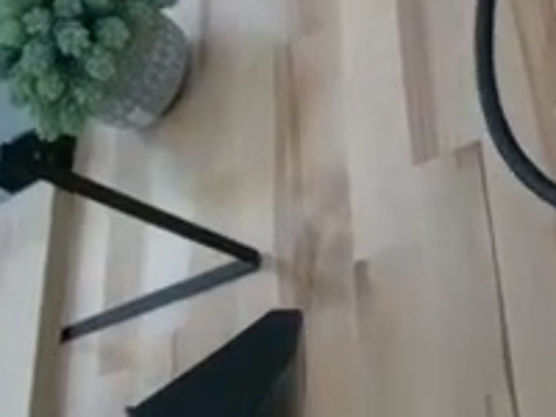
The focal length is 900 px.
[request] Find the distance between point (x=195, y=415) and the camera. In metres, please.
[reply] 0.078
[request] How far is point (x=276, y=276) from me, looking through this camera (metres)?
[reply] 0.542
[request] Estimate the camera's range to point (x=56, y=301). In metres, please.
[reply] 0.433
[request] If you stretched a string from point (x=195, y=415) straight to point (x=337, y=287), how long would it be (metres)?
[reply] 0.431
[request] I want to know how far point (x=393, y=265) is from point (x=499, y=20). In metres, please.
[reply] 0.148
